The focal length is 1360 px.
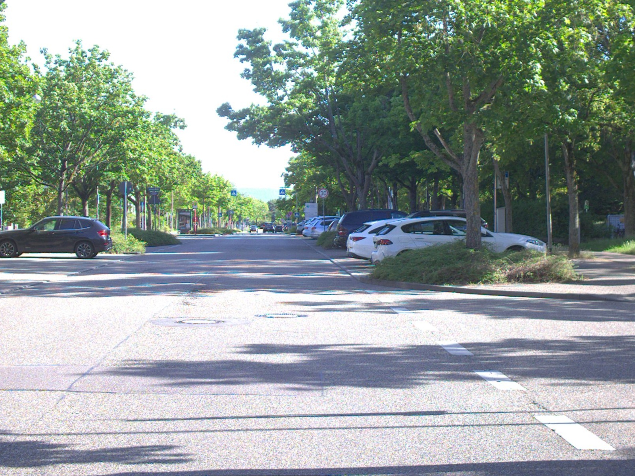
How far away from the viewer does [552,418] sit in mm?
10323

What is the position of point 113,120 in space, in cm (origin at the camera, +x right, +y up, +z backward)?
(-1148, 655, -7620)

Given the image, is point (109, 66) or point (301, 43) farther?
point (109, 66)

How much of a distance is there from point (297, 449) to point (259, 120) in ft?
192

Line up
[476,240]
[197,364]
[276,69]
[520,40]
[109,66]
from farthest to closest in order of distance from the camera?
1. [109,66]
2. [276,69]
3. [476,240]
4. [520,40]
5. [197,364]

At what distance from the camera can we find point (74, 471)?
8.03m

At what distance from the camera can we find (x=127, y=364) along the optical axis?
13.7 meters

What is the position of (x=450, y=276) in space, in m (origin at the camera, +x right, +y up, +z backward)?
(2.81, -0.81, -28.88)

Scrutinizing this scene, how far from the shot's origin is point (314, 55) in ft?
228

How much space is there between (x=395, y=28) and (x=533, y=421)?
1846 cm

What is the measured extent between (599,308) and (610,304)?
115 centimetres

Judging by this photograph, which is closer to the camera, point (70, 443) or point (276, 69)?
point (70, 443)

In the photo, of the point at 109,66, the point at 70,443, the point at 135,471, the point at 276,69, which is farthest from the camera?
the point at 109,66

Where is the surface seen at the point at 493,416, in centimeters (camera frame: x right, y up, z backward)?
(134, -135, -1038)

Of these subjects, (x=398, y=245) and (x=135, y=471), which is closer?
(x=135, y=471)

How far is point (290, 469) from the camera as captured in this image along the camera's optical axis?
26.6ft

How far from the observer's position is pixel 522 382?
41.0 ft

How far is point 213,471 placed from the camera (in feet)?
26.4

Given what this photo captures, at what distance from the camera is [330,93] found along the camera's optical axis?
221 feet

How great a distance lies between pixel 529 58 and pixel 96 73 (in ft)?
169

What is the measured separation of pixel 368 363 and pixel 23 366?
3.48 meters

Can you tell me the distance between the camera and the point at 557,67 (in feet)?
94.6

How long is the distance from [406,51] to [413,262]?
187 inches
